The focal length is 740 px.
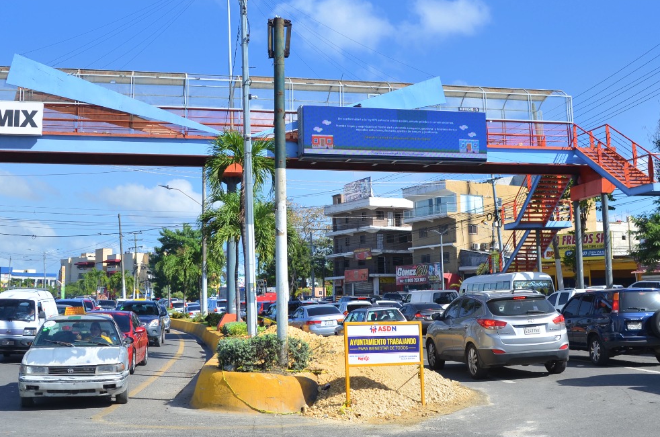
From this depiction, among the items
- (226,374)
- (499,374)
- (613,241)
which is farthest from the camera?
(613,241)

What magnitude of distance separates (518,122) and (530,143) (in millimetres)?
1013

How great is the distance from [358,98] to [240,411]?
75.0 ft

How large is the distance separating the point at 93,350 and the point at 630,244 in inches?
1983

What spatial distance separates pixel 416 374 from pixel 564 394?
8.33 ft

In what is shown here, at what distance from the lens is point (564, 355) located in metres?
14.7

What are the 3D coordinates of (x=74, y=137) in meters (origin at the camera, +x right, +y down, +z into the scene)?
(-9.25, -2.93, 27.19)

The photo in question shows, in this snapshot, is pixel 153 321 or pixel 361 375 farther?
pixel 153 321

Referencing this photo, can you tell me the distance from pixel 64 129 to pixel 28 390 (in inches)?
679

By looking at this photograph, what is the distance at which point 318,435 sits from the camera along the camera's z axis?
9655mm

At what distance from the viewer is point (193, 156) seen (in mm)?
28252

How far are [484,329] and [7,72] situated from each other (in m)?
23.3

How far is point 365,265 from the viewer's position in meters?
74.3

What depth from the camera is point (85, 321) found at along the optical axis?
13.8m

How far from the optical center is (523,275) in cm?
3134

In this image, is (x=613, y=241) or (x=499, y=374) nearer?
(x=499, y=374)

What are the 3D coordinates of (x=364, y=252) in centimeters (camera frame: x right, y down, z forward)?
(335, 328, 7174)

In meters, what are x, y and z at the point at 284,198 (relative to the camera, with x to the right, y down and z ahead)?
(-0.79, -0.34, 12.96)

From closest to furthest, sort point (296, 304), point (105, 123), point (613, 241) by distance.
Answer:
1. point (105, 123)
2. point (296, 304)
3. point (613, 241)

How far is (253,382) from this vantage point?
11.8 meters

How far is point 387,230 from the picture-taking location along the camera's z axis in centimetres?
7225

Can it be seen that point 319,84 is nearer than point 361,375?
No

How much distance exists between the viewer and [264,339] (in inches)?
501
